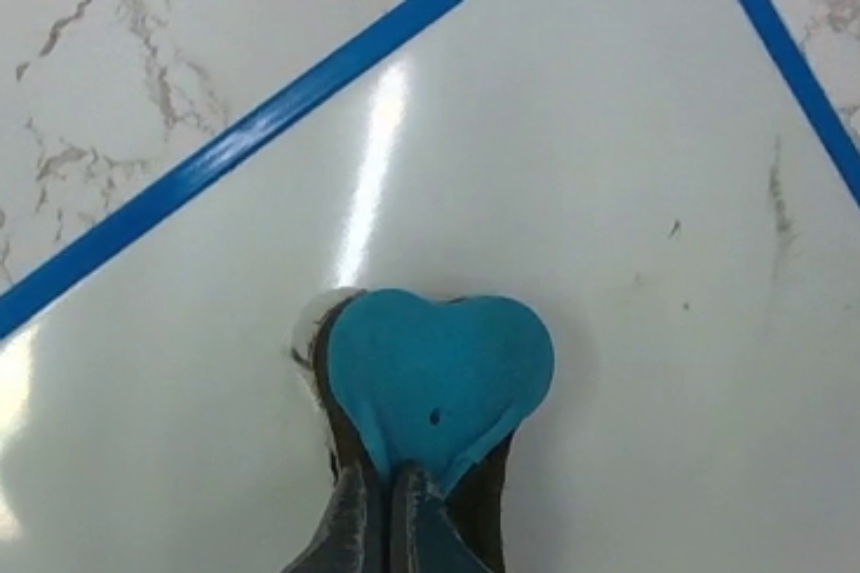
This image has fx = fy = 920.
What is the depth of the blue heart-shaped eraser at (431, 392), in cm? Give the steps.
True size: about 3.4 cm
Opposite edges: (329, 385), (542, 400)
Apparent size = sqrt((542 - 329)^2 + (400 - 385)^2) = 214 px
Depth = focal length * true size / apparent size = 920 * 3.4 / 214 = 14.6 cm
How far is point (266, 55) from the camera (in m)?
0.338
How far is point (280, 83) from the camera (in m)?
0.333
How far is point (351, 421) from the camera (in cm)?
13.9
